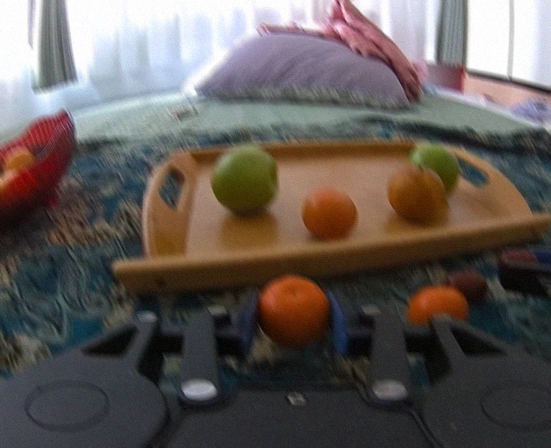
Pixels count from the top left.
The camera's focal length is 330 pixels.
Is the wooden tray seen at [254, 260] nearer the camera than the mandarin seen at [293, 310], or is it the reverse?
the mandarin

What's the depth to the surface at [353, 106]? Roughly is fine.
900 millimeters

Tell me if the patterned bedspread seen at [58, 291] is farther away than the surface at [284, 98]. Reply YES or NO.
NO

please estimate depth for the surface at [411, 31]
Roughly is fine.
1473 millimeters

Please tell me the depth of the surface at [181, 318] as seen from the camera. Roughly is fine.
186 millimeters

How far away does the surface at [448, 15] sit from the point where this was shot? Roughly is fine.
1373 millimeters

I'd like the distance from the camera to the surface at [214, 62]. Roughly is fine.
1103 millimeters

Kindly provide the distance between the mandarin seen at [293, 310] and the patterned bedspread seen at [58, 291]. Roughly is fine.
189 millimeters

